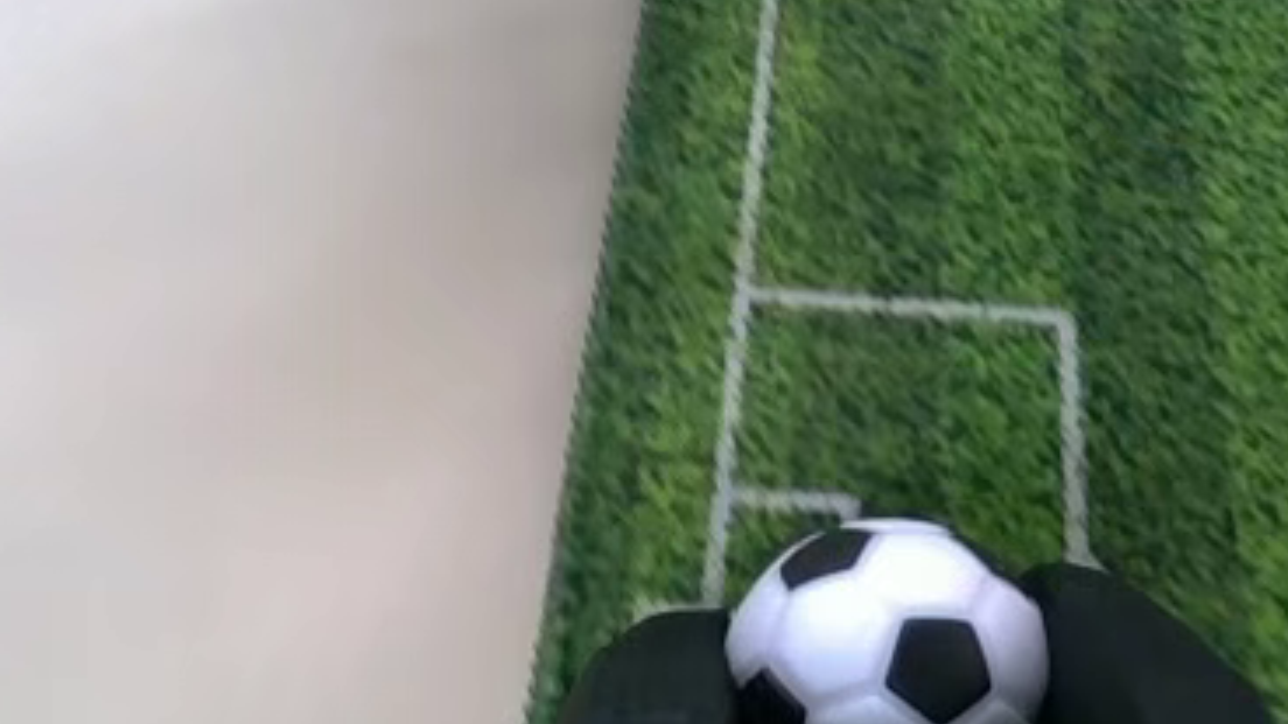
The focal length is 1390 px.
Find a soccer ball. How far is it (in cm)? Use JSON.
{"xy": [887, 659], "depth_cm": 8.5}
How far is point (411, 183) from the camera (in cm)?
14.3
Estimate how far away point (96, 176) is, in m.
0.143
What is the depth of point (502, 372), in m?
0.132
